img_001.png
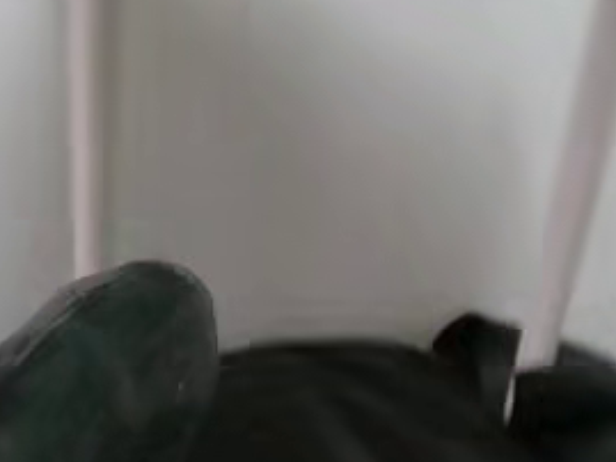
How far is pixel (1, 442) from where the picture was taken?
Close to 67mm.
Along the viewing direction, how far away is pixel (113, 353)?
I'd say 78mm.
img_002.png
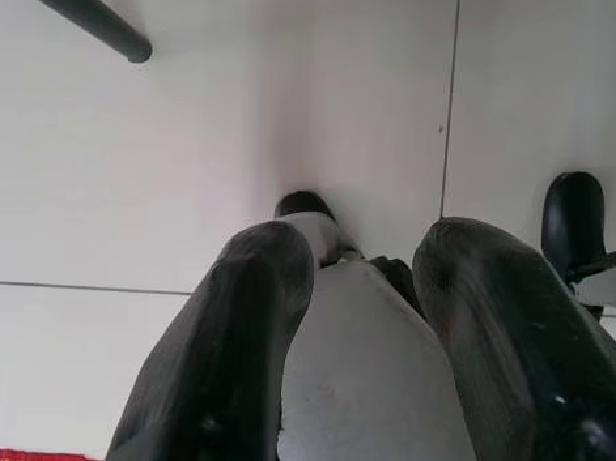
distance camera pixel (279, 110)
636mm from the camera.
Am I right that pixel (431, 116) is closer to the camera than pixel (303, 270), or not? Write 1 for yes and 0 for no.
0
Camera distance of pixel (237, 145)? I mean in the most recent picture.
Its depth is about 640mm.
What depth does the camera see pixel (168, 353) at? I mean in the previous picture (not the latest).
I'd say 84mm.
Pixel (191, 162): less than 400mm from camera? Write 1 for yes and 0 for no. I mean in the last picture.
0
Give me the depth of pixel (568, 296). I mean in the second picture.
The depth is 68mm.
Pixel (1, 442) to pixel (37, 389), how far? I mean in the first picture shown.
Looks like 6mm.
